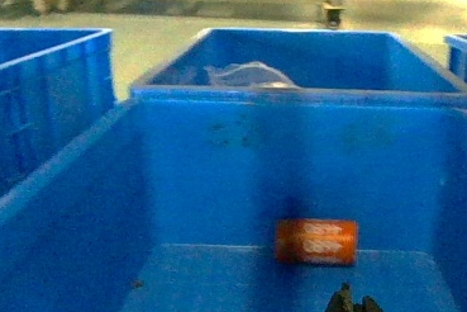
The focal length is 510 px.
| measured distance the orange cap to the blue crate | 266 mm. |
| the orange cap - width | 43 mm. |
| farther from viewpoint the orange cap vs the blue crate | The orange cap. |
